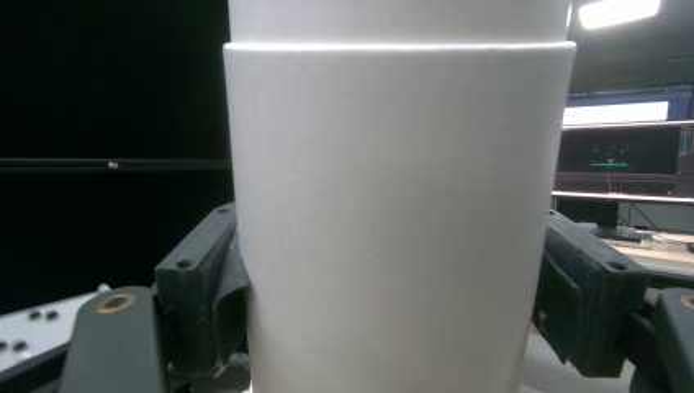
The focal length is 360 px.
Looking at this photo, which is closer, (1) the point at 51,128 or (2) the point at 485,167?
(2) the point at 485,167

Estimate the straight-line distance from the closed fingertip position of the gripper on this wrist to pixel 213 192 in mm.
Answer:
1308

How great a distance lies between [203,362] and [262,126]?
0.047m

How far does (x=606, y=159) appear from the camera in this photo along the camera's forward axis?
1648 millimetres

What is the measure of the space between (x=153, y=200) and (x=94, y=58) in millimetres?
434

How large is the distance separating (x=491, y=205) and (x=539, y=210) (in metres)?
0.013

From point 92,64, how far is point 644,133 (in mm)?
2096

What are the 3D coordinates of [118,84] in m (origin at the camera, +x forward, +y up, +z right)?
(1.018, 0.324, -0.656)

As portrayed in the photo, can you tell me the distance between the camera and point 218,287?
0.233 feet

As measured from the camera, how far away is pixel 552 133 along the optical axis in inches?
2.24

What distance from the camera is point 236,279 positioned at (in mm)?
72

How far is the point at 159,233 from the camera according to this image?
1173mm

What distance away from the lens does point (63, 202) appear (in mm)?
946

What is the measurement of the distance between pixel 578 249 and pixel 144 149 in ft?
4.067

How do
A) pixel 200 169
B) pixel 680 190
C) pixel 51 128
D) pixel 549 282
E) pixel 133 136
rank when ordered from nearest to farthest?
1. pixel 549 282
2. pixel 51 128
3. pixel 133 136
4. pixel 200 169
5. pixel 680 190

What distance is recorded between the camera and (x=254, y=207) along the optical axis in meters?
0.063

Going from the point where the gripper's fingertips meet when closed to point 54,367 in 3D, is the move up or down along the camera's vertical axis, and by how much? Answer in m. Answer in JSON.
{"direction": "down", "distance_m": 0.020}

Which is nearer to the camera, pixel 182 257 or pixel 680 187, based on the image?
pixel 182 257

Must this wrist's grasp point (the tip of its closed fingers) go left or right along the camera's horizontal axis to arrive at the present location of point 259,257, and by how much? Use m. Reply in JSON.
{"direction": "left", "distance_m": 0.025}

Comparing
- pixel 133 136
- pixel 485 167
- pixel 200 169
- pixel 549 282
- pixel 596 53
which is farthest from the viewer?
pixel 596 53

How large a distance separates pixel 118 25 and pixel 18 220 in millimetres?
581

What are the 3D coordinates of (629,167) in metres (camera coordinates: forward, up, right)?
(1.596, 0.131, 1.279)

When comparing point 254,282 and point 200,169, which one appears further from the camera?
point 200,169

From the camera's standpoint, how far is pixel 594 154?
66.06 inches

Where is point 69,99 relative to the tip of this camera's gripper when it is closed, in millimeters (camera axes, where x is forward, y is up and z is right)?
(820, 265, -740)

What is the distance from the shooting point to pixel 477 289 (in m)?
0.059

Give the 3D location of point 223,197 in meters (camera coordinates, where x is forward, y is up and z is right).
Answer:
(1.360, -0.002, -0.470)
